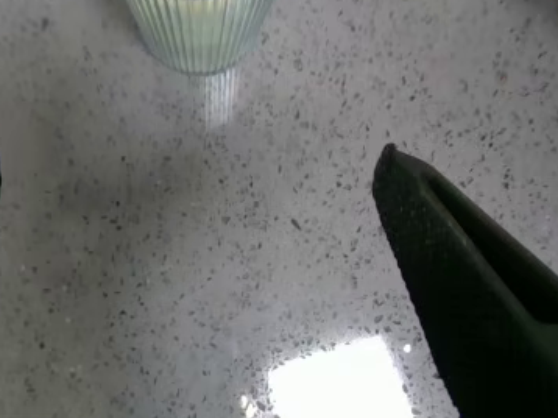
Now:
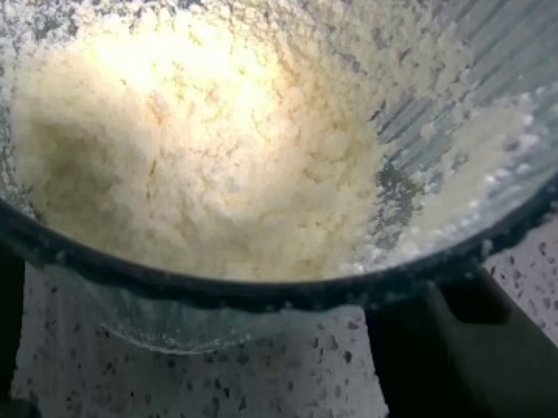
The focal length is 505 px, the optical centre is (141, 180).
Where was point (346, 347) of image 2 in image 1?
[276, 68]
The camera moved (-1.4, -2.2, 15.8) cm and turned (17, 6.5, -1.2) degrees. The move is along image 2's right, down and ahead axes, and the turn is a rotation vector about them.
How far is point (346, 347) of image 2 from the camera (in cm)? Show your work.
Match in image 1: (276, 68)
Lens distortion: small
Corrected for the turn = (276, 68) rotated by (-17, -6.5, 1.2) degrees = (214, 223)
Parallax in x = 214 − 346 = -132 px
Pixels from centre = 214 − 141 = 73 px
Depth = (focal length × move right − pixels from centre × move ahead) ÷ parallax = (505 × (-1.4) − 73 × 15.8) ÷ (-132) = (-707 − 1153.4) ÷ (-132) = -1860.4 ÷ (-132) = 14.1 cm
